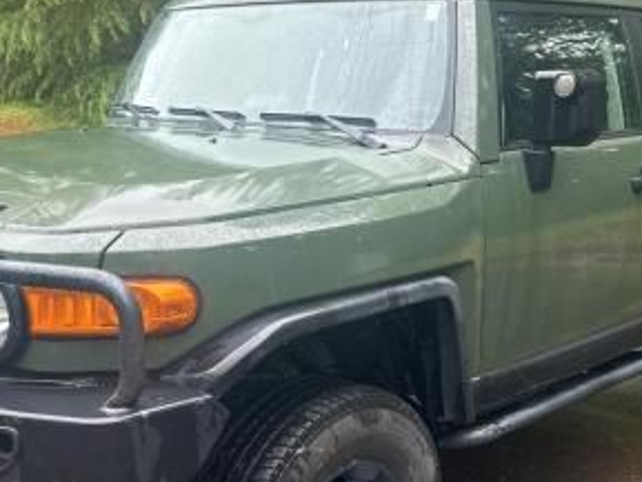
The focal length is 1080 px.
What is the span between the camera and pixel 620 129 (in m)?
3.89

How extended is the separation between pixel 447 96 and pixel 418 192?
0.41 m

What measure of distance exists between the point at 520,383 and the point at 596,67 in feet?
3.95

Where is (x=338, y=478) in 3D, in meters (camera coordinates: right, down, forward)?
(0.05, 0.63, 2.83)

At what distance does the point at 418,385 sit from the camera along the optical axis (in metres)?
3.23

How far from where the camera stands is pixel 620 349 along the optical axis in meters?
4.01

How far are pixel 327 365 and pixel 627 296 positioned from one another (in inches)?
54.8

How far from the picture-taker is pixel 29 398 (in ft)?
7.89

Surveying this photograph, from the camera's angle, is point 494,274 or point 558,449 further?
point 558,449

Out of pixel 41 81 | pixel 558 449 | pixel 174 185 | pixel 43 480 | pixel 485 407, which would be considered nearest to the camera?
pixel 43 480

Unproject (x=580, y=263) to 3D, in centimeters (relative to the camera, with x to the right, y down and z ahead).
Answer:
(87, 8, 361)

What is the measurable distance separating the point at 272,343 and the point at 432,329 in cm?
72

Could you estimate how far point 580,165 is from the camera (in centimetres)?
355

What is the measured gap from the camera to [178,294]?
8.02 feet

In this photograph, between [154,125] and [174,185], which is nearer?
[174,185]

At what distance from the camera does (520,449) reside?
15.1 feet

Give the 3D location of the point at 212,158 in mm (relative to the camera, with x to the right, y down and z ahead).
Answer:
(-313, -236, 3119)

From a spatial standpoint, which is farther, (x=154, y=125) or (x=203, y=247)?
(x=154, y=125)

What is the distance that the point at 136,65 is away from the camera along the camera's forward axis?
13.8ft

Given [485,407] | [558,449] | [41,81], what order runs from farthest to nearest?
[41,81] → [558,449] → [485,407]

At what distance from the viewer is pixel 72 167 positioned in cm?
303

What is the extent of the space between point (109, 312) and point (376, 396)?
0.80 m

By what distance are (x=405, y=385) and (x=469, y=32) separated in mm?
1094
